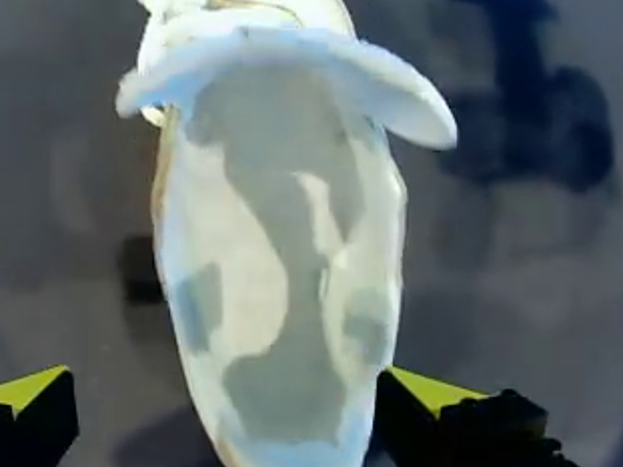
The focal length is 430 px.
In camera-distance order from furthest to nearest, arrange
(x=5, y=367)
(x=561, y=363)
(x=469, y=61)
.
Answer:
1. (x=561, y=363)
2. (x=469, y=61)
3. (x=5, y=367)

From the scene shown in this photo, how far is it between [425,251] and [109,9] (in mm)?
248

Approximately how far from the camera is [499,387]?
0.268 m

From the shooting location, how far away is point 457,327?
259 millimetres

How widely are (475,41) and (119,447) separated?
1.176 feet

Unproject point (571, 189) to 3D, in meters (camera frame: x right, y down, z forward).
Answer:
(0.197, -0.029, 0.273)

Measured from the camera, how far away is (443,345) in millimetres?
258

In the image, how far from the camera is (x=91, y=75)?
0.217 m

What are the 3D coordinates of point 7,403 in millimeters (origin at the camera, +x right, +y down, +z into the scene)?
(-60, 36, 65)

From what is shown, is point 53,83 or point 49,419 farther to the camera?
point 53,83

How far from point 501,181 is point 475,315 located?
8.8cm

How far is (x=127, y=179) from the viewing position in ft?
0.732

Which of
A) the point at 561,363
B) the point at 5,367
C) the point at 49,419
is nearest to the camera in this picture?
the point at 49,419

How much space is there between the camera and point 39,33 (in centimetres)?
20.9

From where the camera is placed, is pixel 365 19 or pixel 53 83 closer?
pixel 53 83

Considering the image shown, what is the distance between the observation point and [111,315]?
22.4 centimetres

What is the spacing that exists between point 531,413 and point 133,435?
0.792 ft

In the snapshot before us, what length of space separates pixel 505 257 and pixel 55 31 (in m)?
0.329

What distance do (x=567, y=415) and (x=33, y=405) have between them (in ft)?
1.204

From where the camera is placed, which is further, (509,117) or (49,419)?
(509,117)

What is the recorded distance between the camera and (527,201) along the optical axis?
0.872ft

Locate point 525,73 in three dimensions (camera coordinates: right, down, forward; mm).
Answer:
(161, -111, 265)

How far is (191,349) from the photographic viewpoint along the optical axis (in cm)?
14.5
